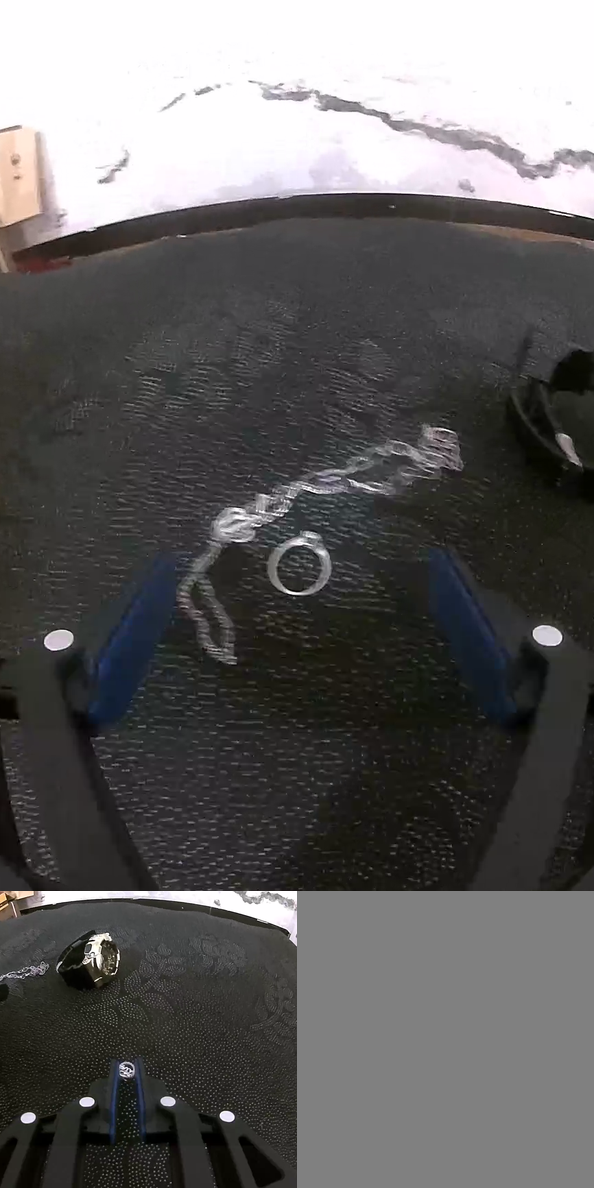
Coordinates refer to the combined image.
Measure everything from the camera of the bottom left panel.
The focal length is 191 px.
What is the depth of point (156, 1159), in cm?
10.0
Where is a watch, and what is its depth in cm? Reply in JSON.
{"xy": [92, 961], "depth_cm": 16.4}
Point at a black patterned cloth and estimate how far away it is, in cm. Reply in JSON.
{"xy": [219, 1001], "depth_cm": 17.9}
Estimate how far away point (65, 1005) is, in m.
0.182
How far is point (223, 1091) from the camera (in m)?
0.126
